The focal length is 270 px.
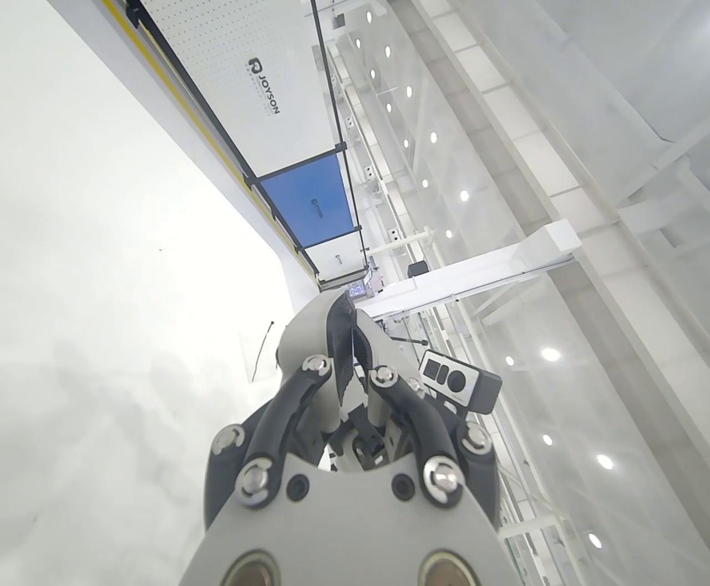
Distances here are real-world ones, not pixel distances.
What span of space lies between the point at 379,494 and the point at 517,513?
6.123m

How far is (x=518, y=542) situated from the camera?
3.851 metres

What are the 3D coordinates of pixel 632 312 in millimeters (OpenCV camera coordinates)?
(2346, 28, 1997)

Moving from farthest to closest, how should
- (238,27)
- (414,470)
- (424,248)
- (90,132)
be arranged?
(424,248), (238,27), (90,132), (414,470)

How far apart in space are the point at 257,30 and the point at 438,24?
3.400 metres

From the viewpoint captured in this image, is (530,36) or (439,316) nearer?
(530,36)

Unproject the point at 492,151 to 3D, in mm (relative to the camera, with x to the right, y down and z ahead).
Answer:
(1829, -1984, 3166)

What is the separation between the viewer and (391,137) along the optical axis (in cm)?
525.8

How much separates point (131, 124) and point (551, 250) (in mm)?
2912

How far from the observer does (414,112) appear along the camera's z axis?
443.7 centimetres

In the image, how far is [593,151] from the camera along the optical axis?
2.175 m

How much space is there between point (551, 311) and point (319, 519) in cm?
381.7

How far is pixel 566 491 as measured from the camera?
3307mm

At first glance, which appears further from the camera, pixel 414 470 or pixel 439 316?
pixel 439 316

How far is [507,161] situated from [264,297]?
3.659 metres

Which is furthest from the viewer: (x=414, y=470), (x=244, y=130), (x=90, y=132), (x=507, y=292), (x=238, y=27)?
(x=507, y=292)

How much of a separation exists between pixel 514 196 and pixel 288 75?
9.148 ft

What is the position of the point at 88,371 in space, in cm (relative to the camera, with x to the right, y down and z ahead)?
(-19.2, 4.6, 18.3)

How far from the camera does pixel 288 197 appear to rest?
2627 mm

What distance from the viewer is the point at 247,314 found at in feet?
1.540

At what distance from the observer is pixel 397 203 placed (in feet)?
17.525

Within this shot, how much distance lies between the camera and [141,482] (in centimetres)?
19.4

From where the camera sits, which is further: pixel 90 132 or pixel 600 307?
pixel 600 307
